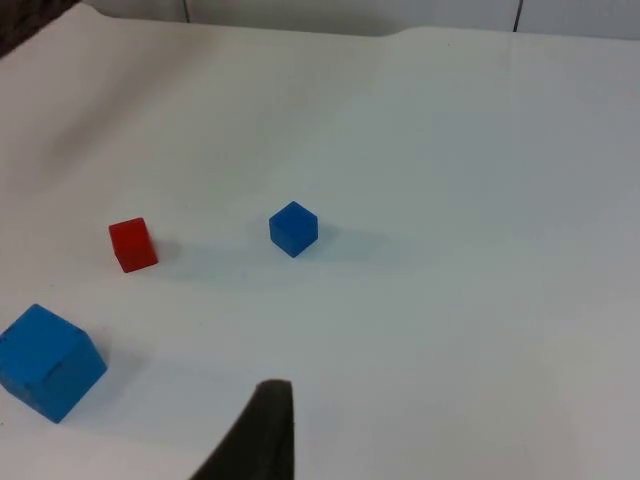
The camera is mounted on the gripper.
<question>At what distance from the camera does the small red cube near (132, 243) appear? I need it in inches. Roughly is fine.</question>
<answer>19 inches</answer>
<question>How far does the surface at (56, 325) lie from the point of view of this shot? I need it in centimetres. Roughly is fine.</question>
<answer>41 centimetres</answer>
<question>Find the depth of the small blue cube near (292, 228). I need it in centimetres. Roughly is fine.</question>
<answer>49 centimetres</answer>
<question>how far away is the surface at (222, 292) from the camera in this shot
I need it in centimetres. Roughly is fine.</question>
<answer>48 centimetres</answer>
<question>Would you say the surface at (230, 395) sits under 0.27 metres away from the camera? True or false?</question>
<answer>false</answer>
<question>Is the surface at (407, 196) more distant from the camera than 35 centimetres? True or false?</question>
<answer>true</answer>
